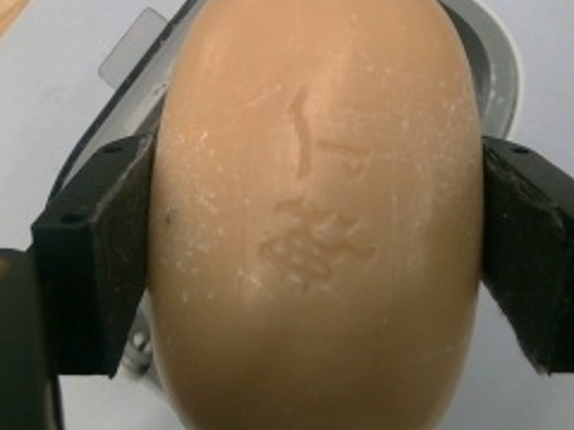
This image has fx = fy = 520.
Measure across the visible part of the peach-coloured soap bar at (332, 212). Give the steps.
Actual span ≈ 5.3 cm
Opposite edges: (151, 212), (481, 212)
Apparent span = 481 - 151 = 330 px
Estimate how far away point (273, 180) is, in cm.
7.4
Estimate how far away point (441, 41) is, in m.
0.084
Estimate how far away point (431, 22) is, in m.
0.084
